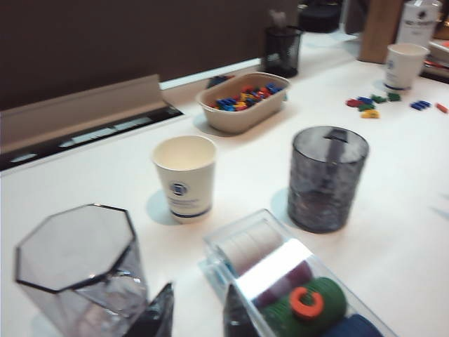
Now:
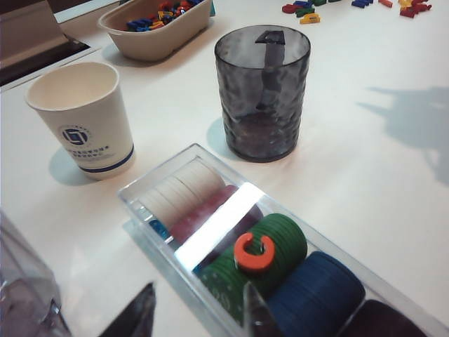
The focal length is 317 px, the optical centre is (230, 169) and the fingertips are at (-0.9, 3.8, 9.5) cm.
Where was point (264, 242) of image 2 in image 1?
[314, 298]
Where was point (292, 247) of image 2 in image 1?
[336, 306]
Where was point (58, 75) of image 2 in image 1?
[174, 142]
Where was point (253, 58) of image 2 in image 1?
[319, 149]
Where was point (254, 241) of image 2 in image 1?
[306, 295]
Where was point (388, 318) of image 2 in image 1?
out of view
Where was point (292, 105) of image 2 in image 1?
[348, 192]
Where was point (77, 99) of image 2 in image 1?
[186, 163]
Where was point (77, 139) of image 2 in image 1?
[179, 191]
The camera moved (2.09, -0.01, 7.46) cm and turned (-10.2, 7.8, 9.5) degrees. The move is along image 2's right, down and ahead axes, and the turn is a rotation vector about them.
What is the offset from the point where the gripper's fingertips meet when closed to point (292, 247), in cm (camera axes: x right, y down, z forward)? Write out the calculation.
Same point in image 1: (336, 306)
Lens distortion: small
Without the rotation = (336, 306) rotated by (10.2, -7.8, -9.5) degrees = (300, 226)
Disparity in y = 226 - 247 = -21 px
Pixels from centre = 226 - 169 = 57 px
Depth = (focal length * move down - pixels from centre * move ahead) / disparity = (317 * (-0.01) - 57 * 7.46) / (-21) = (-3.17 - 425.22) / (-21) = -428.39 / (-21) = 20.4 cm
Right of the camera = (x - centre x) * depth / focal length = (292 - 230) * 20.4 / 317 = 4.0 cm
Down from the camera = (y - centre y) * depth / focal length = (247 - 169) * 20.4 / 317 = 5.0 cm
Offset = (right, down, depth) - fingertips = (4.0, 5.0, 20.4) - (-0.9, 3.8, 9.5) = (4.9, 1.2, 10.9) cm
Between the fingers? no
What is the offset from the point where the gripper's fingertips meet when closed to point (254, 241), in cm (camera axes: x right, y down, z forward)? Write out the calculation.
Same point in image 1: (306, 295)
Lens distortion: small, but there's too little parallax to triangulate reliably
Estimated depth: about 19.6 cm
Right of the camera = (x - centre x) * depth / focal length = (254 - 230) * 19.6 / 317 = 1.5 cm
Down from the camera = (y - centre y) * depth / focal length = (241 - 169) * 19.6 / 317 = 4.5 cm
Offset = (right, down, depth) - fingertips = (1.5, 4.5, 19.6) - (-0.9, 3.8, 9.5) = (2.4, 0.7, 10.1) cm
Between the fingers? no
